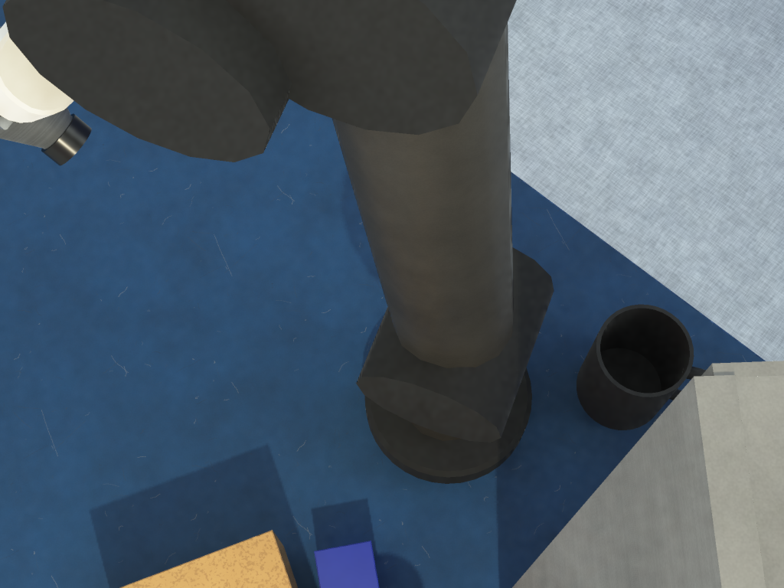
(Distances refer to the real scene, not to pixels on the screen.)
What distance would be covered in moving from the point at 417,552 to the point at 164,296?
0.306 metres

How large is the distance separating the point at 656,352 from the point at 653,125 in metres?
1.101

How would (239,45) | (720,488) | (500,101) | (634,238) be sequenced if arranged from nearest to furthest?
(720,488), (239,45), (500,101), (634,238)

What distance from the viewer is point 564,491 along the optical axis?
92.2cm

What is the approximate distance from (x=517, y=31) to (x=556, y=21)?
73 mm

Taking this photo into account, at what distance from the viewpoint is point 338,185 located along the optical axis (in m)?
1.018

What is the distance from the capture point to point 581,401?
0.941 m

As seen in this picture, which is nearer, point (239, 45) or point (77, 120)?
point (239, 45)

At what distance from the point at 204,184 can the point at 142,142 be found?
72mm

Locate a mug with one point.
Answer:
(638, 364)

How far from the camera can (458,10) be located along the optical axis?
1.130 feet

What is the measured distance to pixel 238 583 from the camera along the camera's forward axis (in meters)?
0.814

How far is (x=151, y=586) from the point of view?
32.05 inches

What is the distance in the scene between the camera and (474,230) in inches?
21.61

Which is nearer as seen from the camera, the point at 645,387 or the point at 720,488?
the point at 720,488

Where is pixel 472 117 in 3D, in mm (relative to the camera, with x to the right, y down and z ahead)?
(32, -71, 457)

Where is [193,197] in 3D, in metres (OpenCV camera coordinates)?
(-0.177, -0.086, 1.015)

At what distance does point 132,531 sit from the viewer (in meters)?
0.913
